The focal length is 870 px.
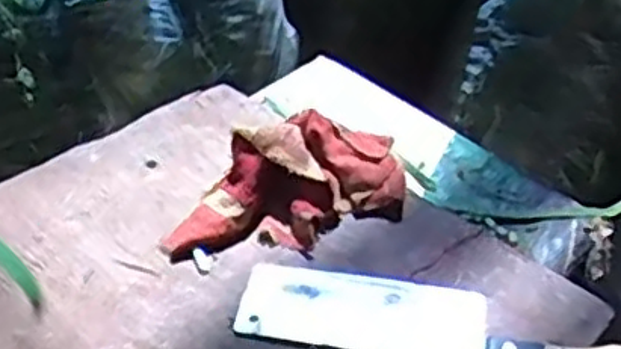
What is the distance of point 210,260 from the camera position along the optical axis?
26.00 inches

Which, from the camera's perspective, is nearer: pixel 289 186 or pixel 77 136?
pixel 289 186

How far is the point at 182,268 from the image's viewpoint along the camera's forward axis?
656 mm

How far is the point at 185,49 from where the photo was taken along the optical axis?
976mm

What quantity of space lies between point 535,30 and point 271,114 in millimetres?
369

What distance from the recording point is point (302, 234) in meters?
0.68

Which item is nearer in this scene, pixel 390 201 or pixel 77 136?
pixel 390 201

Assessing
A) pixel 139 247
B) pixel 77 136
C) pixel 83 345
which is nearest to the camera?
pixel 83 345

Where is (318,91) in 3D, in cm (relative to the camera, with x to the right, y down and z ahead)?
(0.7, -8.0, 84.4)

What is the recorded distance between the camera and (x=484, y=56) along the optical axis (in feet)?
3.50

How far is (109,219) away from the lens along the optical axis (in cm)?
69.7

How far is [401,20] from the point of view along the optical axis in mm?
1288

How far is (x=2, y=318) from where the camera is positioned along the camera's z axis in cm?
62.1

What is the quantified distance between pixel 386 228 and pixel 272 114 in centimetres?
18.3

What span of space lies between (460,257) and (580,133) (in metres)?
0.41

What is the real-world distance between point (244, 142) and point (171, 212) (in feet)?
0.27

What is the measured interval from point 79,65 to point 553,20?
523 millimetres

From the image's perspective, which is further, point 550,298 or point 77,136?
point 77,136

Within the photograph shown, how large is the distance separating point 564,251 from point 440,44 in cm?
66.1

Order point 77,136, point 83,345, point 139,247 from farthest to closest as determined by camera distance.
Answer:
point 77,136
point 139,247
point 83,345

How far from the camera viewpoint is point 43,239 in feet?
2.24

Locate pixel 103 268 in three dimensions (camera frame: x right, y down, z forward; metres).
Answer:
(-0.158, 0.072, 0.659)

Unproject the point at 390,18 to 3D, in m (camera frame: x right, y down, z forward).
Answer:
(0.117, -0.228, 1.284)
